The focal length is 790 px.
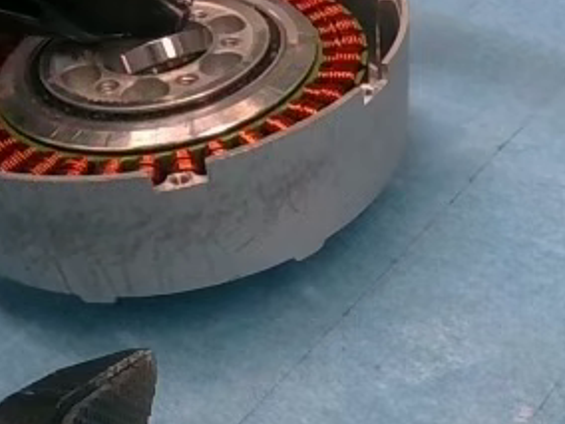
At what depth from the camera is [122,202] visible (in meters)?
0.12

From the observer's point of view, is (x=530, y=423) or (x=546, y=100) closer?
(x=530, y=423)

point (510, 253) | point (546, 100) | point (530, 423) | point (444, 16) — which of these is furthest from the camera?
point (444, 16)

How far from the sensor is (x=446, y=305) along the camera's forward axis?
0.455 ft

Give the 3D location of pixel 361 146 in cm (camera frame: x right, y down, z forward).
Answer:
(1.3, -1.1, 13.3)

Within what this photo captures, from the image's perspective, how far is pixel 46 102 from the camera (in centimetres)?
14.6

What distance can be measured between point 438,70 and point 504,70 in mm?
16

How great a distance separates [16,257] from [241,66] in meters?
0.05

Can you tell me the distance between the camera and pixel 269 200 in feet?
0.41

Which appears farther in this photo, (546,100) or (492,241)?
(546,100)

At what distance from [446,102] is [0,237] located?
0.10 m

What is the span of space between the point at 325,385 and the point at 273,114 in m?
0.05

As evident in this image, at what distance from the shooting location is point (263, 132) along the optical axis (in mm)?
138

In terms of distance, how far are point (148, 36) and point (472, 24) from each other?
97mm

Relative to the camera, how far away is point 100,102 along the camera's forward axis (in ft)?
0.47

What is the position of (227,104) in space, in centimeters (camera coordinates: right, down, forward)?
(-0.9, -1.8, 13.9)

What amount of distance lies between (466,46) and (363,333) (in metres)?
0.10

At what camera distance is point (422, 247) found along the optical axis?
0.493 feet

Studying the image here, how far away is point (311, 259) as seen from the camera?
15.1cm

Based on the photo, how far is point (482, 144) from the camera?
171 millimetres

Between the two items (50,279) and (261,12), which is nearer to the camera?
(50,279)

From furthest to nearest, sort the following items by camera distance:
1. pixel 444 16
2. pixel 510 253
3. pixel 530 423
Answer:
pixel 444 16
pixel 510 253
pixel 530 423

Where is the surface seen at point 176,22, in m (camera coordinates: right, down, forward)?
(-0.019, -0.034, 0.150)
